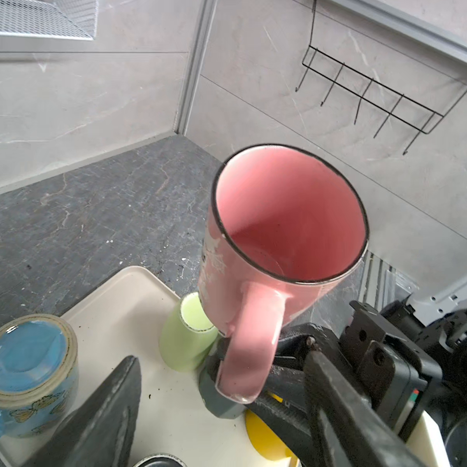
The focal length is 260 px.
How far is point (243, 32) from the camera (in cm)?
72.6
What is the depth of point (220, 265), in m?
0.134
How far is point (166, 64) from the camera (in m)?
0.746
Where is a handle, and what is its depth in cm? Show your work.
Position in the image: (248, 343)
Endpoints: (230, 337), (275, 351)
Size in pixels = √((275 − 230)² + (351 − 337)²) = 47 px
Physical size ≈ 1.9 cm
Depth = focal length × physical size / size in pixels = 260 × 1.9 / 47 = 10.5 cm
